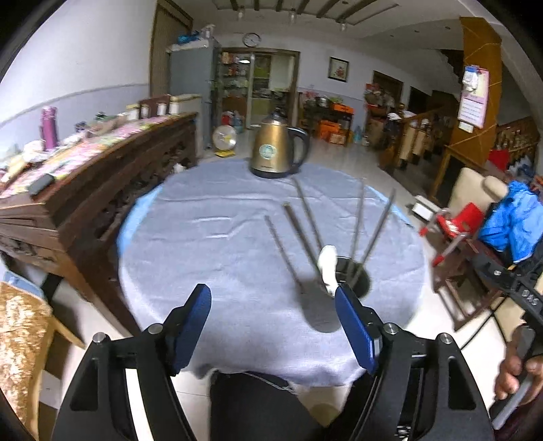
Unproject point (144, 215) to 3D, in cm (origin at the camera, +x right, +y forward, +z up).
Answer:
(-34.8, 49.5, 4.6)

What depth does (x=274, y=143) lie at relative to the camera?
0.675 metres

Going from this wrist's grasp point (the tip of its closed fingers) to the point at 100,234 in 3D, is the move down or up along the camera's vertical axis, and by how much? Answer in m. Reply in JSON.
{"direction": "up", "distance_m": 0.030}

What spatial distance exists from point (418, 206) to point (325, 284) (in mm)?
2153

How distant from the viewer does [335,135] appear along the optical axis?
3.887m

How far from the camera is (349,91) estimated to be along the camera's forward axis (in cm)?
380.2

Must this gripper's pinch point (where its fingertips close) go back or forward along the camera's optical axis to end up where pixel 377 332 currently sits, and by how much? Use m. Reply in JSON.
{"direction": "back", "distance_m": 0.059}

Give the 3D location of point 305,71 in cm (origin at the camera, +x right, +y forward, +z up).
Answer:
(77.0, 356.3, 360.1)

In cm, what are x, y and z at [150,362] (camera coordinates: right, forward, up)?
(-4.2, 5.3, -4.6)

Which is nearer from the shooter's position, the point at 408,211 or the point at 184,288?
the point at 184,288

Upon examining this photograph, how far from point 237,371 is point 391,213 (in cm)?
64.4

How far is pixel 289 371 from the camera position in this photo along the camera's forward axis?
0.254m

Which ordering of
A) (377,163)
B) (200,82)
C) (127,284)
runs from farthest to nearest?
1. (377,163)
2. (200,82)
3. (127,284)

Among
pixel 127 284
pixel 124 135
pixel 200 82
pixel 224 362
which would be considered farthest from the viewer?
pixel 200 82

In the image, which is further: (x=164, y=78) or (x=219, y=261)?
(x=164, y=78)

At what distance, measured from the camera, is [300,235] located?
49.4cm

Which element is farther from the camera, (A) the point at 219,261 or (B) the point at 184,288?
(A) the point at 219,261

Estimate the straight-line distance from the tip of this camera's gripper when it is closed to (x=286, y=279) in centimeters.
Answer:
26.4

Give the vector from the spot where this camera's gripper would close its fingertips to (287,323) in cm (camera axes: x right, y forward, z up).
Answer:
(2.7, 18.3, -11.2)

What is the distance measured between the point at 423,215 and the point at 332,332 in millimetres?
2109

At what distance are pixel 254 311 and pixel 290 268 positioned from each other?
4.84 inches

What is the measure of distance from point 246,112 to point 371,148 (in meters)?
3.054

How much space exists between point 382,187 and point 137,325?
2.816 metres

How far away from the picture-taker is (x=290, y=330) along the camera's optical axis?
0.304 m

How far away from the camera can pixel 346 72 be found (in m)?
3.504

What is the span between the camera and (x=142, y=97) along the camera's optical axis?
1.693 meters

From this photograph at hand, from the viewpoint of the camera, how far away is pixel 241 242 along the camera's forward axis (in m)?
0.459
